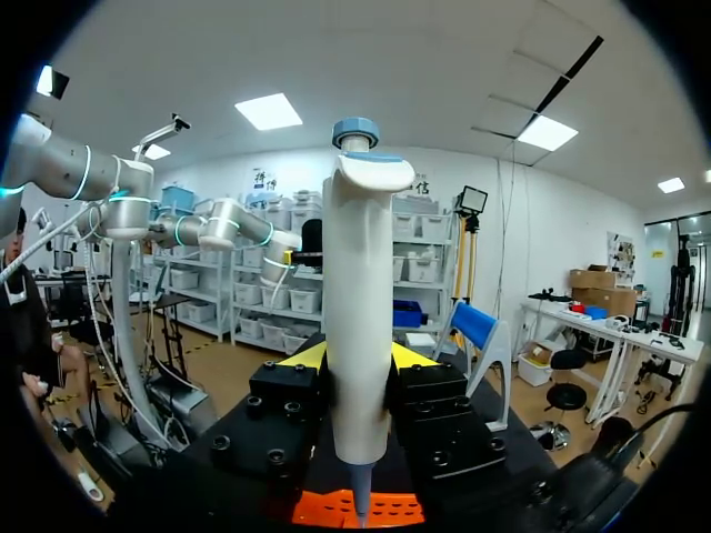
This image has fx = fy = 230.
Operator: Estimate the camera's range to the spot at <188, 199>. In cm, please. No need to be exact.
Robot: about 294 cm
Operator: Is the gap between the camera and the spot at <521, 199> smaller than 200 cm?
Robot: no
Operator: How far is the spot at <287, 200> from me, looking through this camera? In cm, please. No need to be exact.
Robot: about 238 cm
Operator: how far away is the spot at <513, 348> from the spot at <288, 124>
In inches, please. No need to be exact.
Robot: about 156 in
